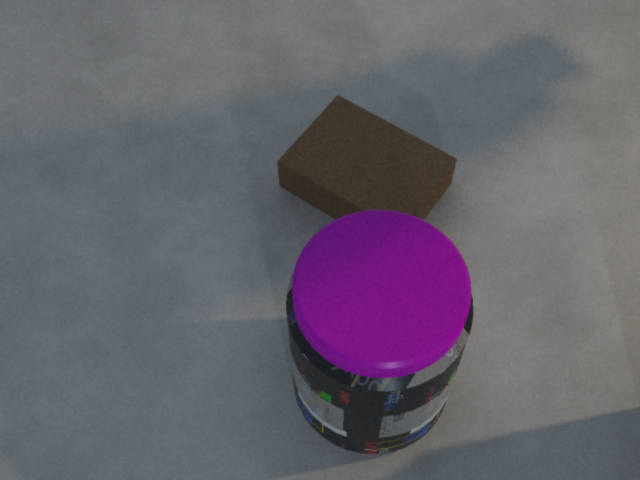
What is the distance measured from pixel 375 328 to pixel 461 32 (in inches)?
13.18

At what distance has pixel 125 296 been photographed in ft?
1.686

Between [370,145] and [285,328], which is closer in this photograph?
[285,328]

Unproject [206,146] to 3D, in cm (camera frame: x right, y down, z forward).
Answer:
(-7.8, -6.5, 57.3)

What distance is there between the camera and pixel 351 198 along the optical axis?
51.4 centimetres

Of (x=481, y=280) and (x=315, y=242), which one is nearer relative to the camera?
(x=315, y=242)

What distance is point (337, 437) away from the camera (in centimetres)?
44.5

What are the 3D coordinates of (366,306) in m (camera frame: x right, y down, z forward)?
(0.021, 0.030, 0.373)

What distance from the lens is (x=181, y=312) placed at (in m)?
0.508

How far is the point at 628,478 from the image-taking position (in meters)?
0.453

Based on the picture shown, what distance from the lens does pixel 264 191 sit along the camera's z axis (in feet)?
1.816

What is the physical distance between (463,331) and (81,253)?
0.867 ft

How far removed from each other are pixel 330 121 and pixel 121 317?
0.183 m

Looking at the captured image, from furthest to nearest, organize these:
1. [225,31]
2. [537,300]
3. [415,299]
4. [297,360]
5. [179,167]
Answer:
[225,31], [179,167], [537,300], [297,360], [415,299]

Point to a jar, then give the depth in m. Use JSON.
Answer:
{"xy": [377, 328], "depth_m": 0.368}

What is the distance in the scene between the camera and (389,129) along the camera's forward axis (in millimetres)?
542

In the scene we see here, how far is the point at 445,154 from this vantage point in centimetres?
53.1

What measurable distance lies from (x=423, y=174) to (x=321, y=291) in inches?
6.77
